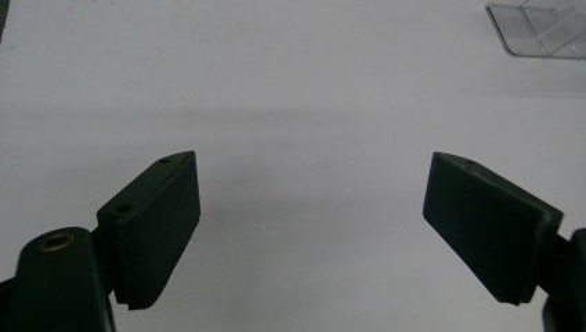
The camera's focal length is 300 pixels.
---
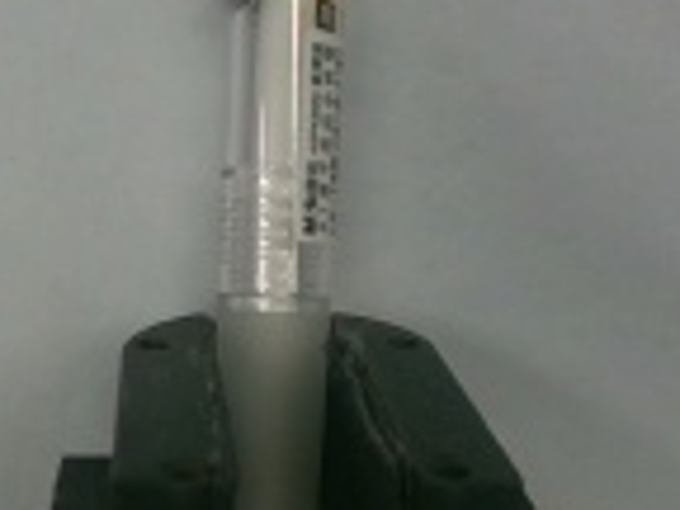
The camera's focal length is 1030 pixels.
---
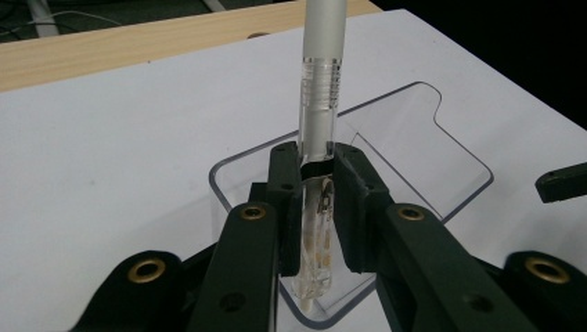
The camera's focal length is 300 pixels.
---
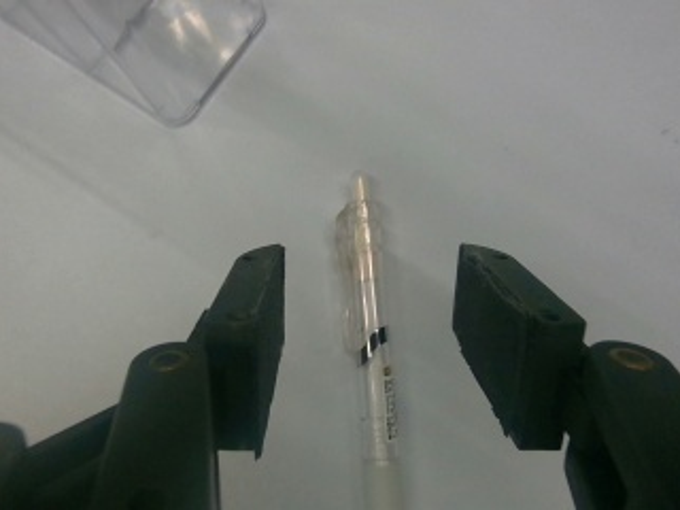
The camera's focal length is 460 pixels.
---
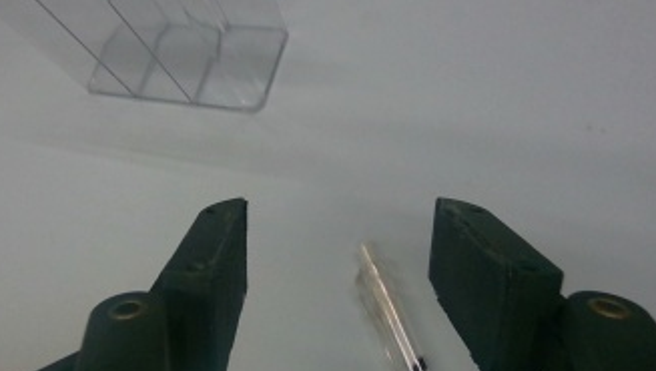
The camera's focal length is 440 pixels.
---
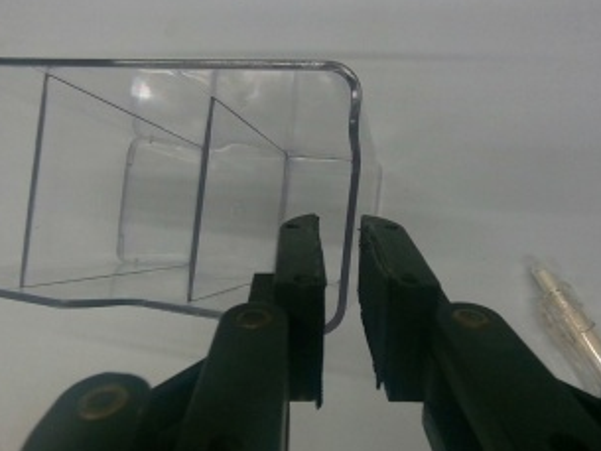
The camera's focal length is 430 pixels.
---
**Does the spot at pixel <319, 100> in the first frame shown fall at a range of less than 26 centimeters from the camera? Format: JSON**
{"result": true}

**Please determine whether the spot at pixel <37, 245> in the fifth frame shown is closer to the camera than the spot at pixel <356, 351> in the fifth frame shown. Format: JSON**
{"result": false}

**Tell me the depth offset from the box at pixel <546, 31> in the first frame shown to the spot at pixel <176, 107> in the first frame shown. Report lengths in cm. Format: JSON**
{"result_cm": -11.5}

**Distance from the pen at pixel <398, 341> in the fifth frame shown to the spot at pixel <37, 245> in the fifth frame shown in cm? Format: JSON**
{"result_cm": 20.9}

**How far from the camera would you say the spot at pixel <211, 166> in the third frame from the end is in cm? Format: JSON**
{"result_cm": 17.0}

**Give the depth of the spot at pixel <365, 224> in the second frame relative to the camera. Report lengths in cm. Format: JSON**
{"result_cm": 11.5}

